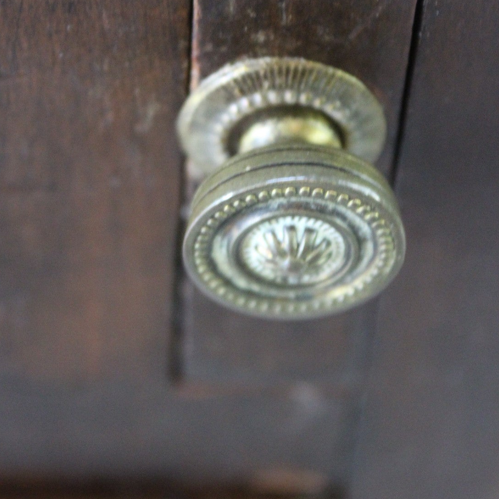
Operator: How far back from the lens is the knob stem?
Robot: 6.2 inches
